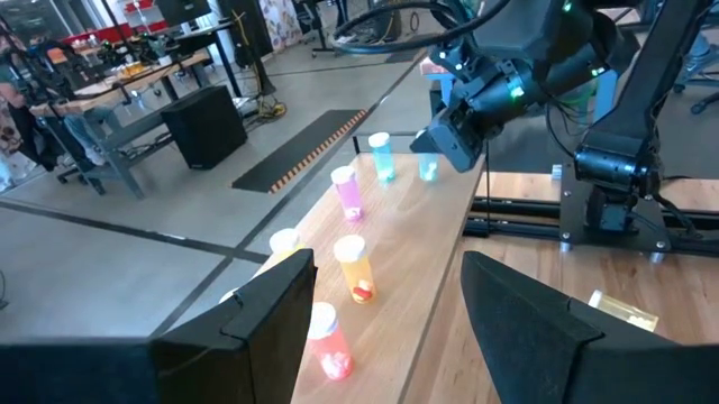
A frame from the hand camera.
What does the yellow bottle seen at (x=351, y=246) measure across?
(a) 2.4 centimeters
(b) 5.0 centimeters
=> a
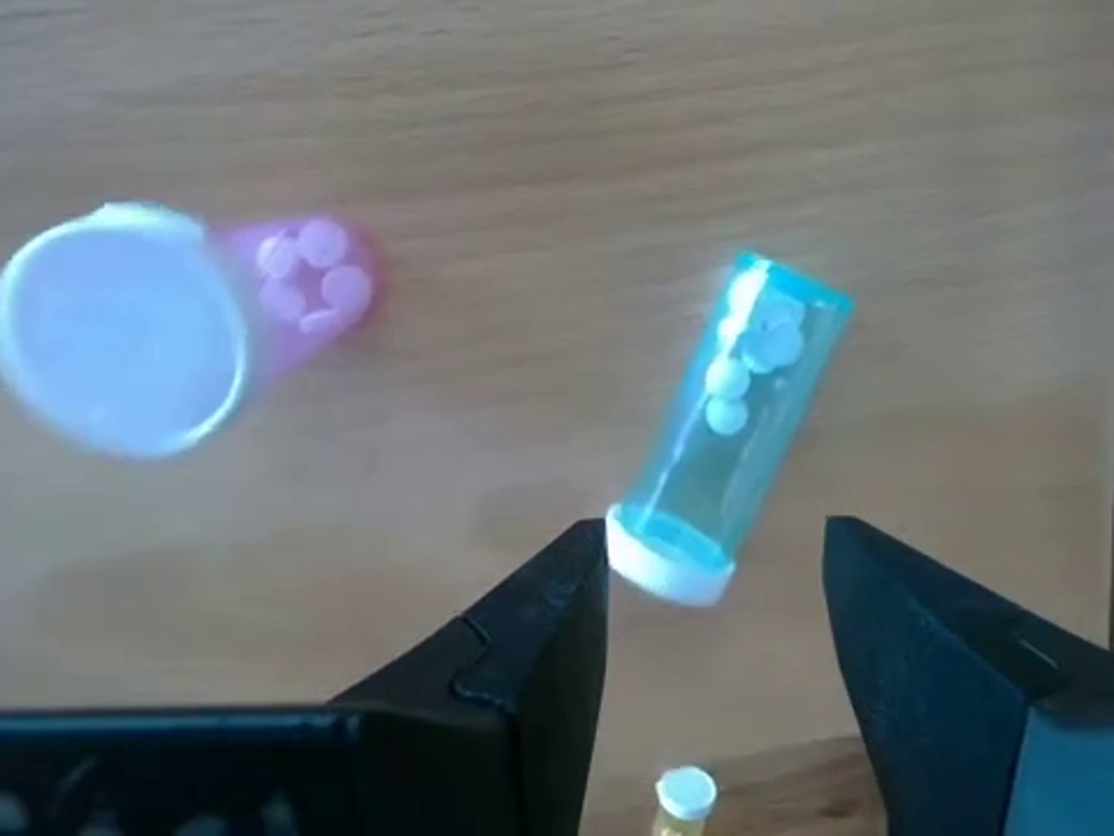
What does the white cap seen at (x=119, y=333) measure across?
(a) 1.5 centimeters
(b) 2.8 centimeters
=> b
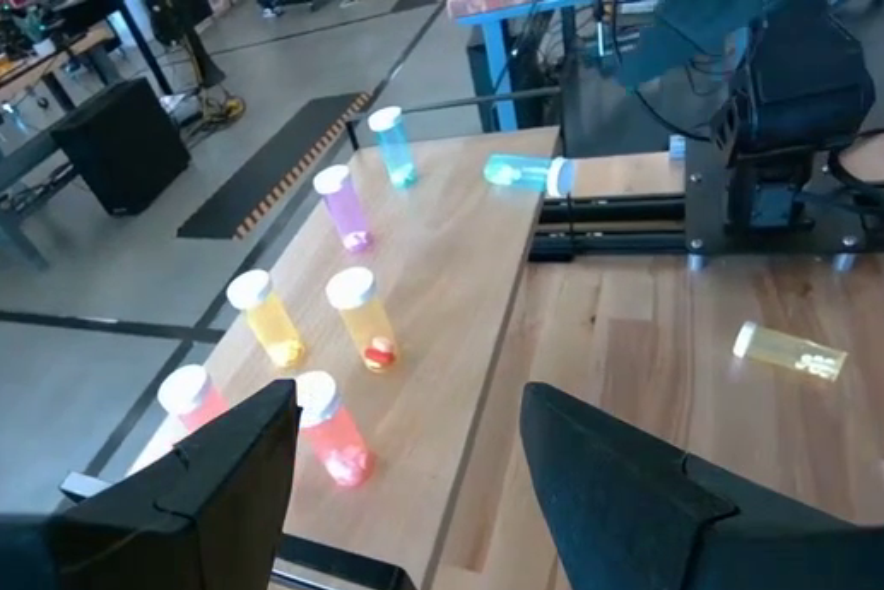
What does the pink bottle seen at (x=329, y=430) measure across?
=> 2.3 centimeters
